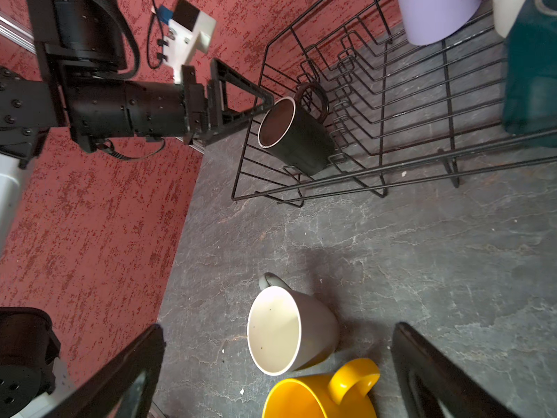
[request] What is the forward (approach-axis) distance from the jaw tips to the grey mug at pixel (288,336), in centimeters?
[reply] 13.2 centimeters
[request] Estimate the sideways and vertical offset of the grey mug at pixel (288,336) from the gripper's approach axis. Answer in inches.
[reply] 0.8 inches right and 7.4 inches down
